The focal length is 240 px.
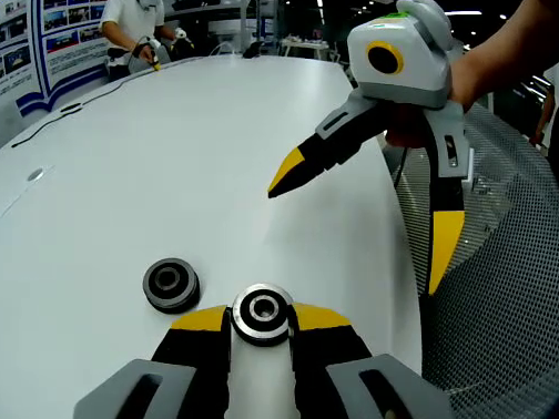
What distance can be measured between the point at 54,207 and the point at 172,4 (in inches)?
103.19

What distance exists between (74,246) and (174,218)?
0.120 m

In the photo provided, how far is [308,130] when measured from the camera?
397 millimetres

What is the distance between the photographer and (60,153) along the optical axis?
314 millimetres

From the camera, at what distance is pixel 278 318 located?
5.51 inches

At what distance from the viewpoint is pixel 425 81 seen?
0.116 m

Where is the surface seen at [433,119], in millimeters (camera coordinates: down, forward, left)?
(-61, 132, -111)

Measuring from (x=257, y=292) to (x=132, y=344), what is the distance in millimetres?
103

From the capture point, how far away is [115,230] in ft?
0.656

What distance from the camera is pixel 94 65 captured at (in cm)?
146.8

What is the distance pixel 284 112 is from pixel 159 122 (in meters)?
0.259

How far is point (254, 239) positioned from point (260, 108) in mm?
360

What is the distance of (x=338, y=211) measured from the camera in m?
0.247

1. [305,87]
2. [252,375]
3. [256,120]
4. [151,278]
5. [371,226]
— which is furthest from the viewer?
[305,87]

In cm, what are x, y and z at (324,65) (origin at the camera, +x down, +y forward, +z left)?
(-78.8, 111.5, -26.8)

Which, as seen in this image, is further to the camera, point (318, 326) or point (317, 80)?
point (317, 80)

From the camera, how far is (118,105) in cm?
51.5

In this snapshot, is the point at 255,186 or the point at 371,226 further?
the point at 255,186

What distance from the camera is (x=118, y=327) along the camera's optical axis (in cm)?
13.1

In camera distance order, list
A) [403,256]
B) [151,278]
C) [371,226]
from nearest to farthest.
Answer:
[151,278] < [403,256] < [371,226]

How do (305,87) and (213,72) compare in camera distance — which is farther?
(213,72)

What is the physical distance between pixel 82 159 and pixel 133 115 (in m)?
0.199

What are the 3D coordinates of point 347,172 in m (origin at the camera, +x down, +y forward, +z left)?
(-0.049, 0.304, -0.092)
